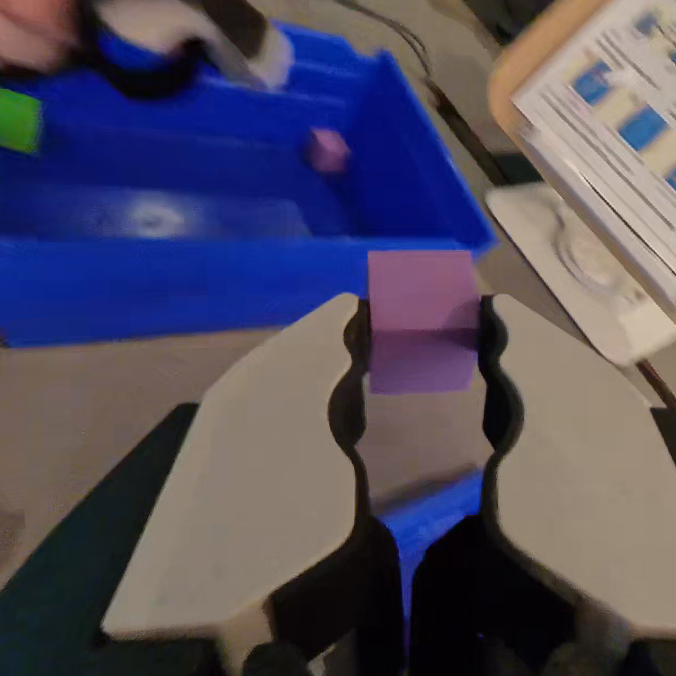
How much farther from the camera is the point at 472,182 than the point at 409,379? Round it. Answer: The gap is 19 inches.
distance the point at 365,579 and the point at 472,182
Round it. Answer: My estimate is 23 inches.
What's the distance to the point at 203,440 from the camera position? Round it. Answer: It's 4 inches away.
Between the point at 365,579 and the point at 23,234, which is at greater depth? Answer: The point at 23,234, it's more distant.
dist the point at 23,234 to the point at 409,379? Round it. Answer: That's roughly 13 inches.
